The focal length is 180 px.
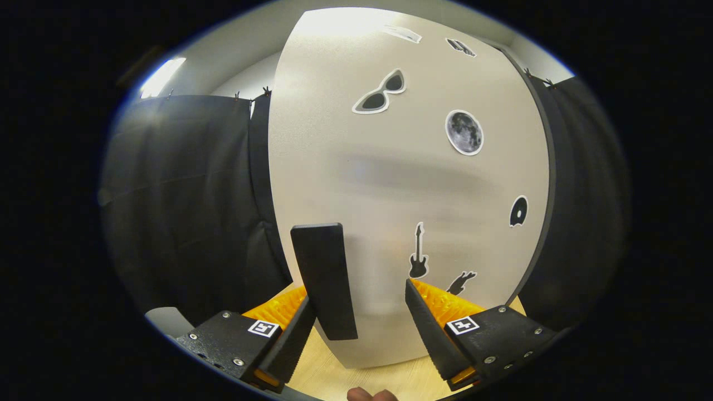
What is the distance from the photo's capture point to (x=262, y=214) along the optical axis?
3.147 feet

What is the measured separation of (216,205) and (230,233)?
19.0 centimetres

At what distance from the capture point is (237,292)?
741mm

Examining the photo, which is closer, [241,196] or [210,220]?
[210,220]

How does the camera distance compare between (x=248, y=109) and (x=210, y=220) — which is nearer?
(x=210, y=220)

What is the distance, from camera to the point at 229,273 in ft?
2.40

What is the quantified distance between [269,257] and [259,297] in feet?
1.01

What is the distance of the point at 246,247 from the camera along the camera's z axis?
84.8 centimetres

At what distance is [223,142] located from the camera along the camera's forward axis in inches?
30.11

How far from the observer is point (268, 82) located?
2.843 feet

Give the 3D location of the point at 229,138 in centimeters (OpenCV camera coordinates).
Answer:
(-79.0, -47.3, 80.4)

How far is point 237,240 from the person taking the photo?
80.8 centimetres

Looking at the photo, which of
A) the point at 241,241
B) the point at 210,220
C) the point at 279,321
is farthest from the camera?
the point at 241,241

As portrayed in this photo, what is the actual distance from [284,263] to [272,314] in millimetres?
1045

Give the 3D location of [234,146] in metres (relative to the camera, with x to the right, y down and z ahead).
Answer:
(-0.761, -0.422, 0.834)

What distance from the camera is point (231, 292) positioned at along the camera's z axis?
0.71 metres

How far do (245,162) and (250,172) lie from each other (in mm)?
77
